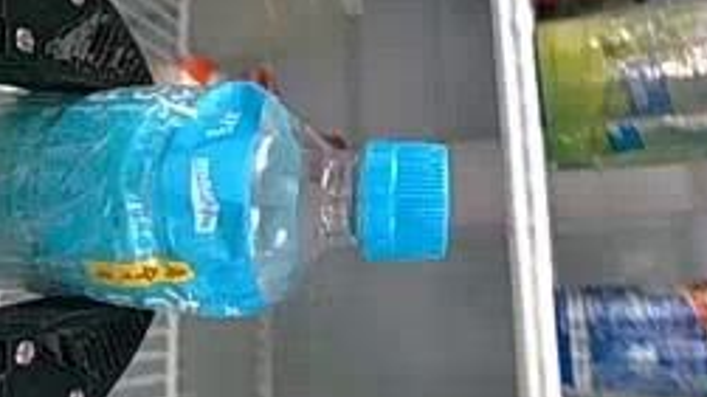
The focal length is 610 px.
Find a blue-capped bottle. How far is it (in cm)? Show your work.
Location: (159, 198)
Edge pixels: (146, 91), (146, 308)
Size in the image = 308 - 91 = 217 px
True size ≈ 5.4 cm
Depth = focal length × true size / size in the image = 610 × 5.4 / 217 = 15.2 cm
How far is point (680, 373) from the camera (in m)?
0.26
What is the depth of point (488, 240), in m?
0.58
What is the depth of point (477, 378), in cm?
56.2
